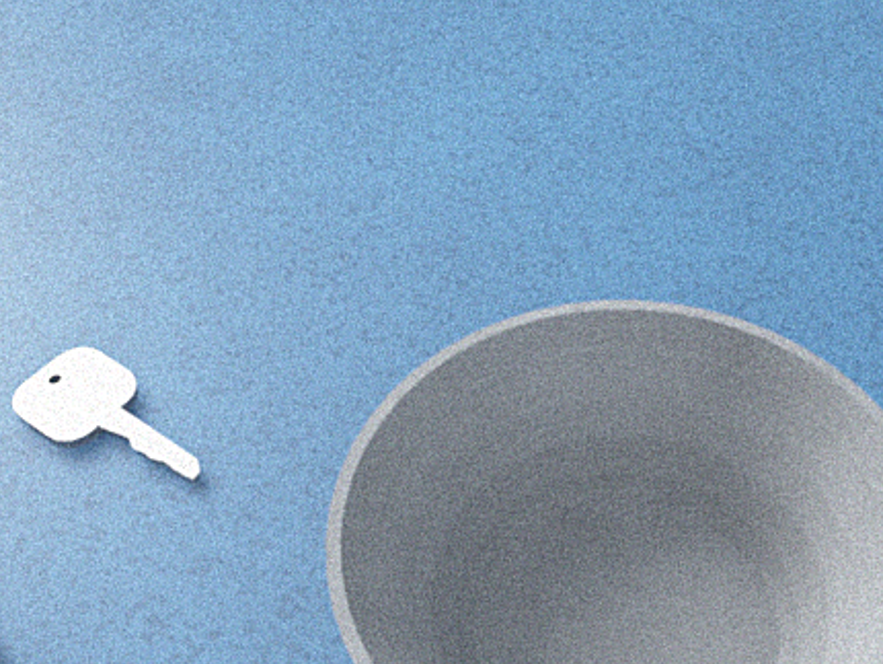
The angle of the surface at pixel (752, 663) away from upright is 90°.
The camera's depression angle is 47°.
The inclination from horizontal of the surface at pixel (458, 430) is 59°.
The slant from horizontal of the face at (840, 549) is 59°.
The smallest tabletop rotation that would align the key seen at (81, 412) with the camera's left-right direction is 39°.
